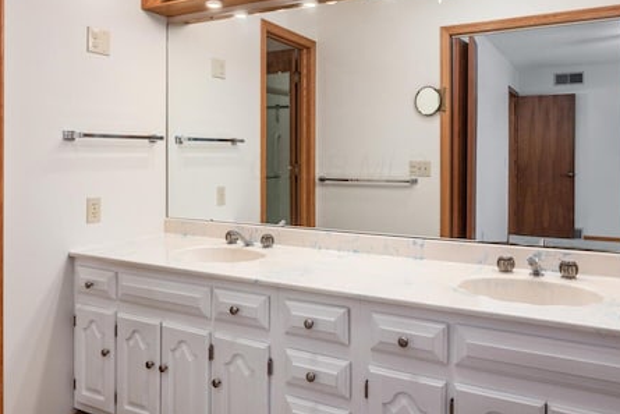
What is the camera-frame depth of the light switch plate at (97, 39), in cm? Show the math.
Edges: (99, 28), (99, 55)
Actual size across the line of sight ≈ 11.9 cm
Size in pixels = 55 - 28 = 27 px
Focal length ≈ 510 px
Distance from the camera = focal length * actual size / size in pixels = 510 * 11.9 / 27 = 224.8 cm
